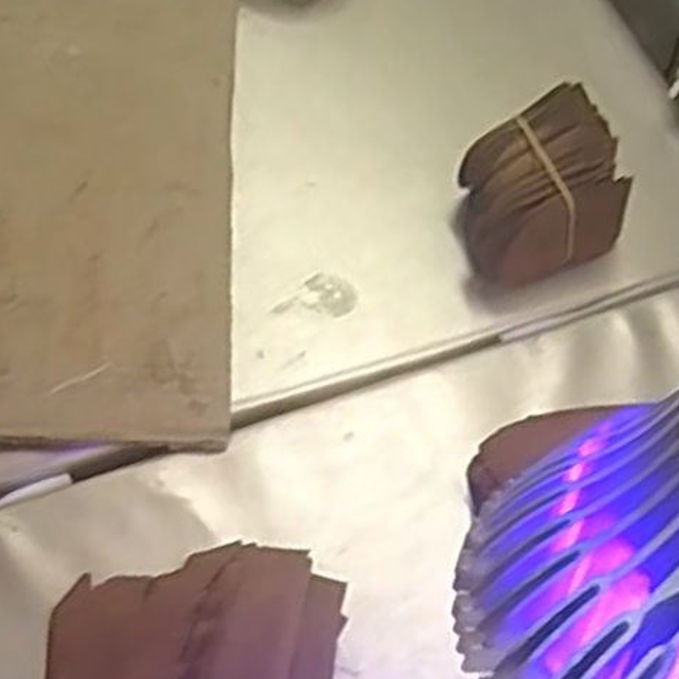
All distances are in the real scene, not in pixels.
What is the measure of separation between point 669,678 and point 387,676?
0.274 metres

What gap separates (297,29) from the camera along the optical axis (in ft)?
1.931

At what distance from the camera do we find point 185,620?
0.378 meters

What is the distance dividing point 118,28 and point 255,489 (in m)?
0.263

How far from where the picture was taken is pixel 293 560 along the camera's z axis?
0.405m

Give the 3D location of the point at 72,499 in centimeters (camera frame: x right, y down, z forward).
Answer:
(-10.7, 6.5, 43.2)

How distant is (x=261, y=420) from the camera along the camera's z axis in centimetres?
46.1

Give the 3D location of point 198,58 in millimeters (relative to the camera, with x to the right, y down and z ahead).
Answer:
(-69, -134, 564)

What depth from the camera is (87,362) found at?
18.14 inches

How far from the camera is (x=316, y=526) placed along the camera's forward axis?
43.0 cm

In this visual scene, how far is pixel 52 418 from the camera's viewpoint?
44.7cm

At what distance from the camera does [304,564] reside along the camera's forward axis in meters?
0.405

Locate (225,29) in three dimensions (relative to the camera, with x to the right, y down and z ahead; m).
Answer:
(-0.057, -0.152, 0.578)

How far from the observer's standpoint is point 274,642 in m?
0.378
